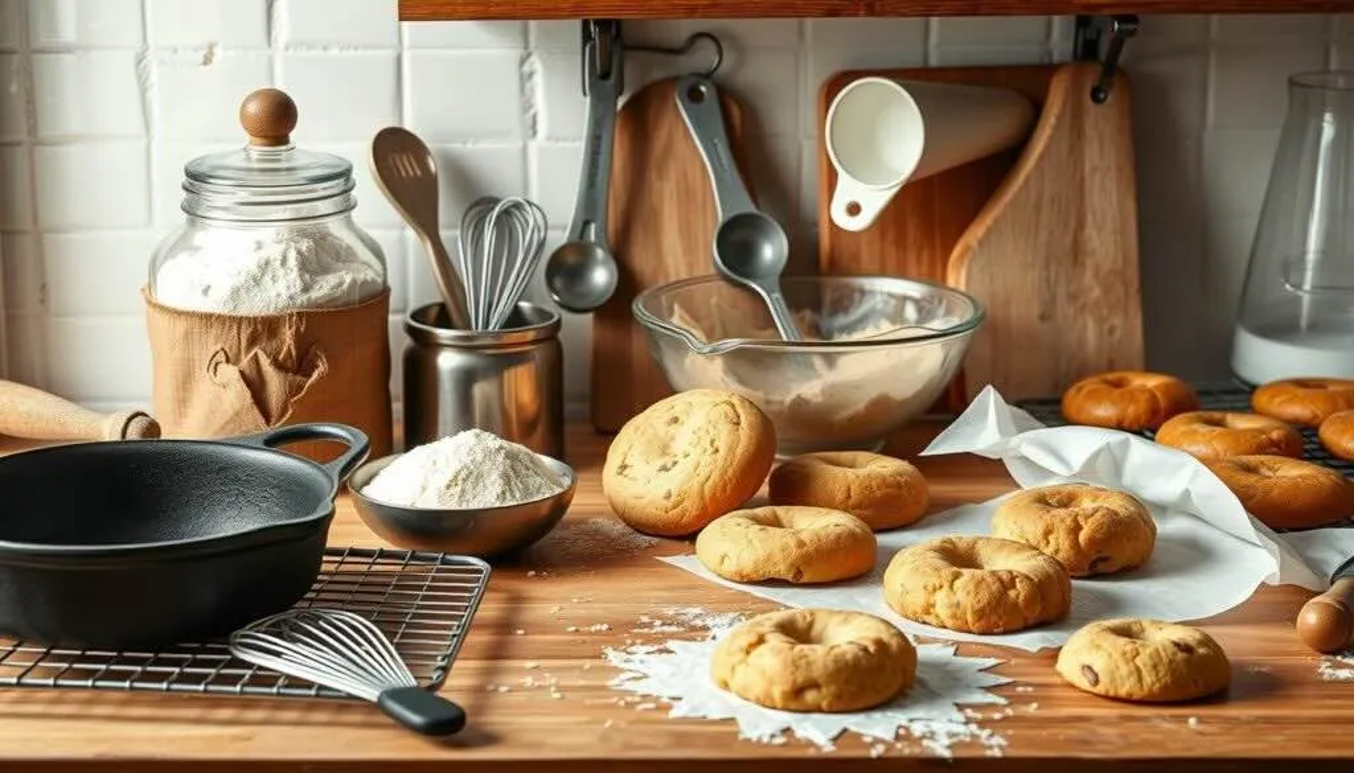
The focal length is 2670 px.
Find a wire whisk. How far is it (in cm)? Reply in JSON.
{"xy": [347, 665], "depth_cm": 141.9}
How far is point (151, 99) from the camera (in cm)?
189.0
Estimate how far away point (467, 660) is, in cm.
147.9
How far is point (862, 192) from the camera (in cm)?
182.9
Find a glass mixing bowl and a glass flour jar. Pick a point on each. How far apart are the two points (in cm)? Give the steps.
Glass mixing bowl: pixel (824, 370), depth ~ 177.1 cm
Glass flour jar: pixel (270, 294), depth ~ 172.2 cm
Difference in the image plane ~ 36.3 cm
Depth difference = 177.1 - 172.2 = 4.9 cm
Total distance = sqrt(difference in the image plane**2 + depth difference**2) = sqrt(36.3**2 + 4.9**2) = 36.6 cm
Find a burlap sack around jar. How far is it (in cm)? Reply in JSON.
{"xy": [271, 371], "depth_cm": 172.2}
